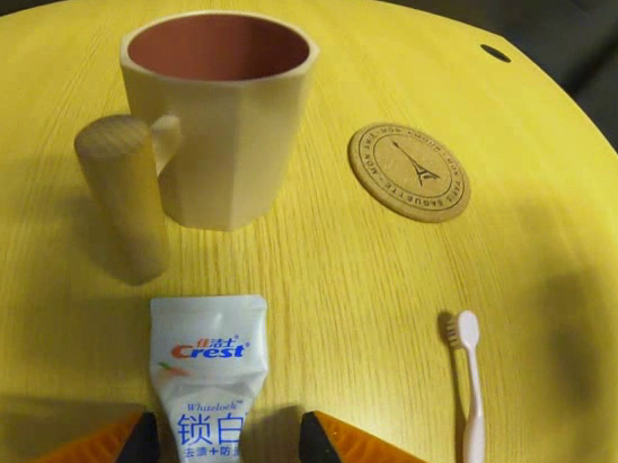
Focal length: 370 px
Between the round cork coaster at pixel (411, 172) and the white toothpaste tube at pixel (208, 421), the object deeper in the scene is the round cork coaster.
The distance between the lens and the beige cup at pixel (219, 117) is 11.6 cm.
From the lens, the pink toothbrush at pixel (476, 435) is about 14.8 cm away.
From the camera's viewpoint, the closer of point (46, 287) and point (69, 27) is point (46, 287).
